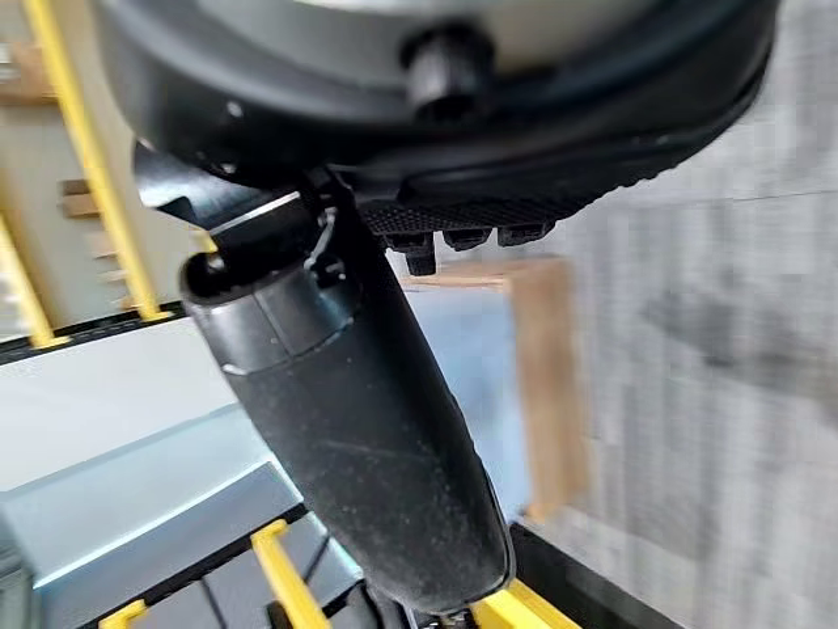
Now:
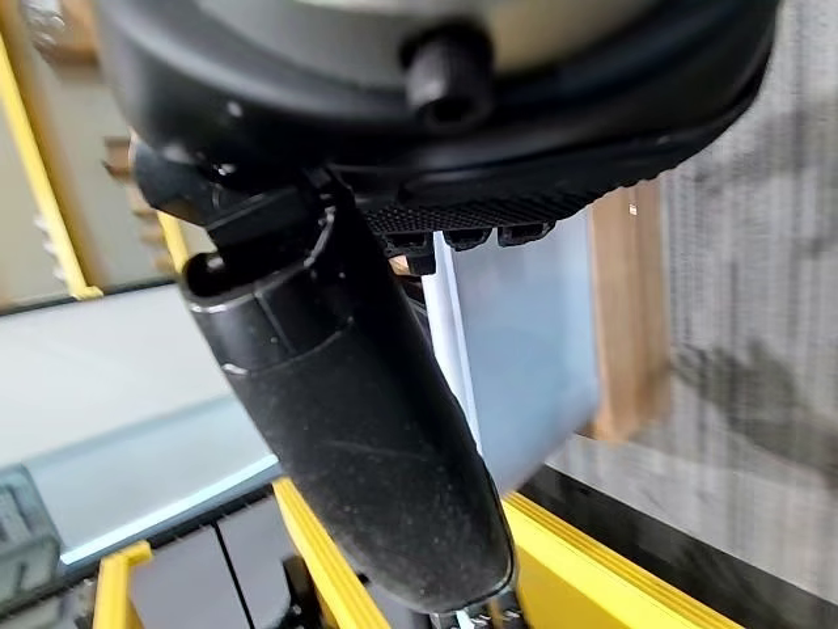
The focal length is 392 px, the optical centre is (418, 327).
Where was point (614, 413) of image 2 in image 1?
[540, 502]
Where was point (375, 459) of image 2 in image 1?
on the gripper
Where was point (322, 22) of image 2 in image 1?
on the gripper
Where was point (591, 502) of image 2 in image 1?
[532, 544]
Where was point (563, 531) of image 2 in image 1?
hidden
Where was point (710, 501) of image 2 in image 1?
[618, 556]
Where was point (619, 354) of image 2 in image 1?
[543, 456]
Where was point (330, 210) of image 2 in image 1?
on the gripper
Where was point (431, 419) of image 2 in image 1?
on the gripper
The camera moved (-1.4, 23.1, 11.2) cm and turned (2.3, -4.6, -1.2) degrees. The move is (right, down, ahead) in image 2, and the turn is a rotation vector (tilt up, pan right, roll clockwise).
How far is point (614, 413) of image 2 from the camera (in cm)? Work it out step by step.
Same point in image 1: (540, 502)
Lens distortion: small
Without the rotation = (540, 502) rotated by (-2.3, 4.6, 1.2) degrees = (574, 530)
Parallax in y = 530 − 413 = 117 px
Pixels from centre = 530 − 327 = 203 px
Depth = (focal length × move down − pixels from centre × move ahead) ÷ parallax = (392 × 23.1 − 203 × 11.2) ÷ 117 = (9055.2 − 2273.6) ÷ 117 = 6781.6 ÷ 117 = 58.0 cm
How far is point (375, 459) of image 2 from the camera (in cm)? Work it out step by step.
Same point in image 1: it moves with the camera, so can't triangulate
Depth by eye ≈ 6.6 cm
